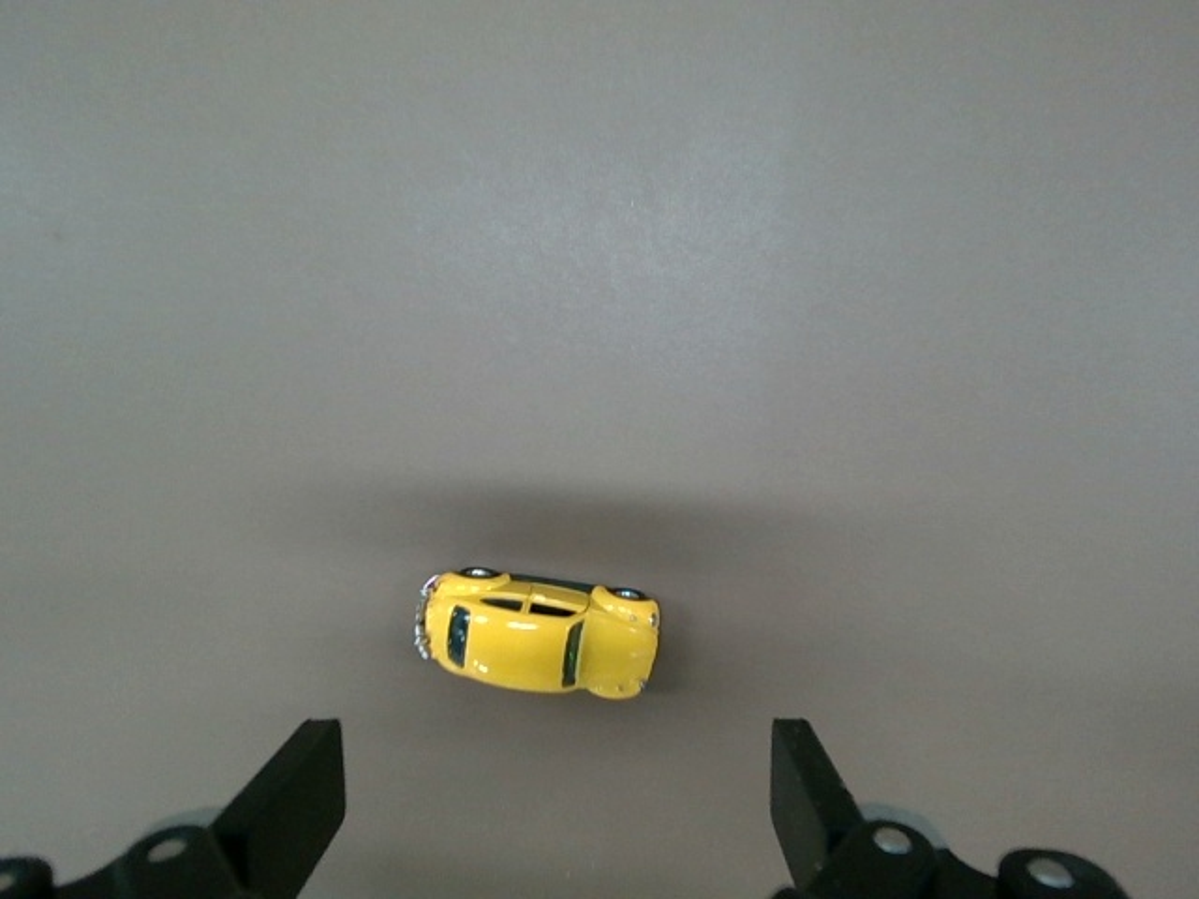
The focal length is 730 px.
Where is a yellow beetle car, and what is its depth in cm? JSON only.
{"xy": [518, 632], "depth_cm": 30.4}
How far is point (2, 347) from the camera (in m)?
0.33
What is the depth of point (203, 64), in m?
0.31
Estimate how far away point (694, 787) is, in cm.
35.0
